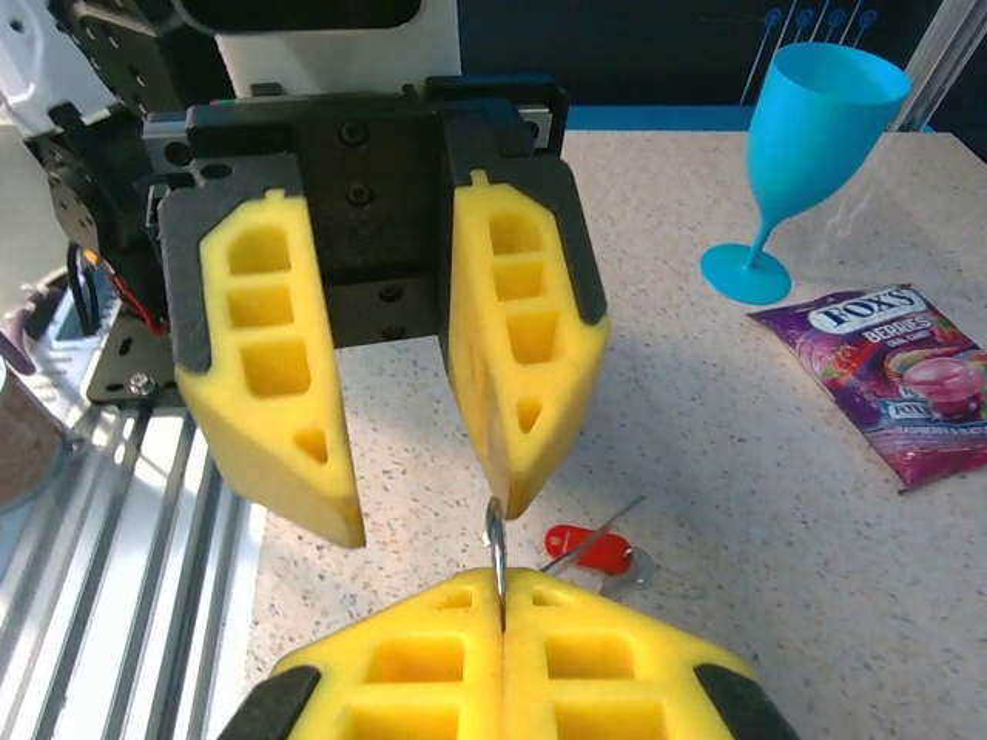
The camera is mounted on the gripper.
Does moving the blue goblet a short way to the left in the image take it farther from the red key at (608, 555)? no
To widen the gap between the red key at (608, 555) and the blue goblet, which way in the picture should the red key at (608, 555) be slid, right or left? left
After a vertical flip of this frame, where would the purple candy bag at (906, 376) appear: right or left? right
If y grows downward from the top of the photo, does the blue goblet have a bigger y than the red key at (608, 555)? no
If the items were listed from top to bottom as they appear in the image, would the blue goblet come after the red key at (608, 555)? no
